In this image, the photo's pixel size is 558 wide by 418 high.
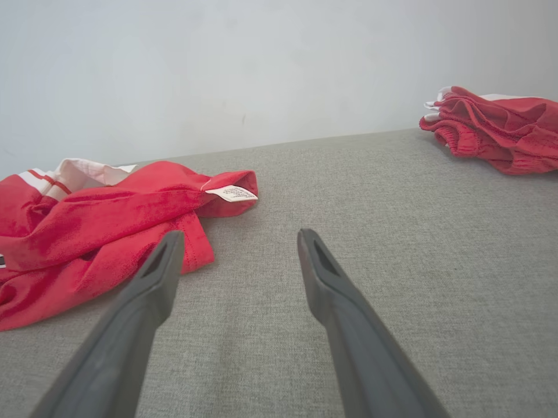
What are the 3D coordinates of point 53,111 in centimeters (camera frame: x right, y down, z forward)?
(-47.9, -20.9, 56.5)

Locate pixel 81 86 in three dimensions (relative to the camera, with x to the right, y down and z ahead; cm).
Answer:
(-39.4, -24.6, 54.0)

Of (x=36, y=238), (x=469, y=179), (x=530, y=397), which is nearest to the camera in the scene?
(x=530, y=397)

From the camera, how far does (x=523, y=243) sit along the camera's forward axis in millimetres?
200

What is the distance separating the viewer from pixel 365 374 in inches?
2.44

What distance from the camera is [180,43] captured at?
50.2 centimetres

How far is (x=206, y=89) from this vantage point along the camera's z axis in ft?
1.765

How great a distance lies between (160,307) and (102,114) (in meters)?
0.630

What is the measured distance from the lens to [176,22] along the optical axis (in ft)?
1.599

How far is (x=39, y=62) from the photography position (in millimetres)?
519

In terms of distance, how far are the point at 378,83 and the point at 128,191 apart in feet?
1.566

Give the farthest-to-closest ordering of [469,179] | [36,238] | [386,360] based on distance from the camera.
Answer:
[469,179]
[36,238]
[386,360]

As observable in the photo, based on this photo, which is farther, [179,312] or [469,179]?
[469,179]

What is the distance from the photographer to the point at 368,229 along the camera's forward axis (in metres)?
0.225

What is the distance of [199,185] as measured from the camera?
0.223m

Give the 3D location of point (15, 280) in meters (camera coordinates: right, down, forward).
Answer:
(-0.188, 0.050, 0.178)

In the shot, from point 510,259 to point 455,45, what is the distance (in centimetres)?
44.7

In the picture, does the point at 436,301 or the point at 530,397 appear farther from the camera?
the point at 436,301

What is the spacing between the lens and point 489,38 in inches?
19.17

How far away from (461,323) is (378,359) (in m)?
0.124

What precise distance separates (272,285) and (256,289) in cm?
1.1

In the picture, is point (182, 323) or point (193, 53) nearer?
point (182, 323)

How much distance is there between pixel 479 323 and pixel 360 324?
12.5cm
